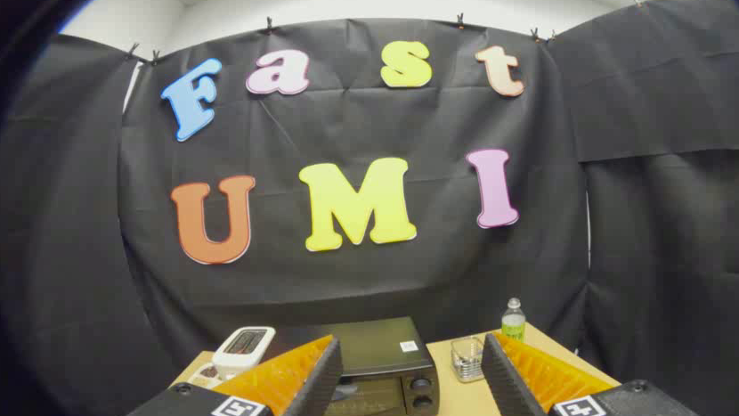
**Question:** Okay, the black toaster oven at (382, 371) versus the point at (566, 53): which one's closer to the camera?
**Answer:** the black toaster oven at (382, 371)

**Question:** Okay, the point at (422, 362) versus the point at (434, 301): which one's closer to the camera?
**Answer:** the point at (422, 362)

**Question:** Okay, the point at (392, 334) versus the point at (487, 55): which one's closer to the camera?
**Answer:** the point at (392, 334)

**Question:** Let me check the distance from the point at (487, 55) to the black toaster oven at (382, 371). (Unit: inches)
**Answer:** 52 inches

